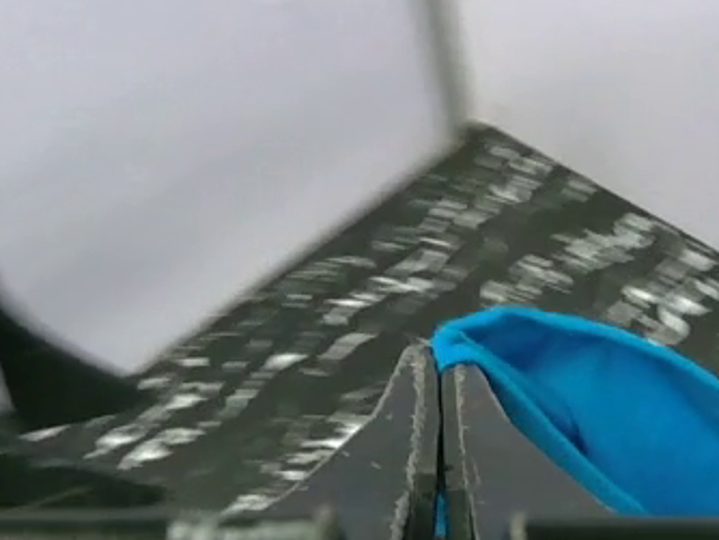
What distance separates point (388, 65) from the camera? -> Looks like 98.4 centimetres.
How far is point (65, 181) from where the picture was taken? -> About 81.8 centimetres.
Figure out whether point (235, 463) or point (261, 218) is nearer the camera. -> Point (235, 463), by the look of it.
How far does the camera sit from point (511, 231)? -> About 94.5 centimetres.
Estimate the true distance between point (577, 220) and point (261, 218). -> The distance is about 36.1 centimetres.
